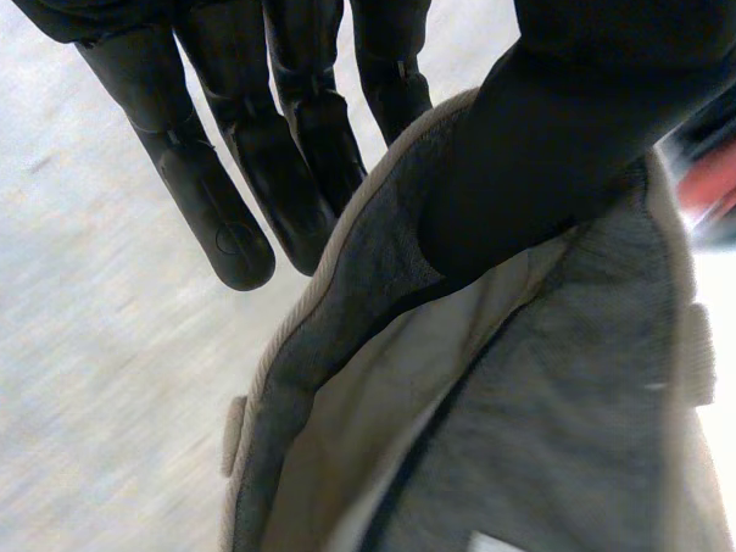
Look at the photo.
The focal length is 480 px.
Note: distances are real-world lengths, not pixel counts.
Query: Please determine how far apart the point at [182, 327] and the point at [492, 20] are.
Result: approximately 0.694 m
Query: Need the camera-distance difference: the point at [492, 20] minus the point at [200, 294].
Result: approximately 0.243 m
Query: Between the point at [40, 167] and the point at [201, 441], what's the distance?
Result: approximately 0.344 m
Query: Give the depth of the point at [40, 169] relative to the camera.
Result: approximately 0.510 m
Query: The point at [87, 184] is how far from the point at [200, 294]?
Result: approximately 0.170 m
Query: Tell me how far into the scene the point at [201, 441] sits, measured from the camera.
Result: approximately 0.536 m
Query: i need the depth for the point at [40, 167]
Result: approximately 0.510 m
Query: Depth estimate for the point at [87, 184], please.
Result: approximately 0.526 m
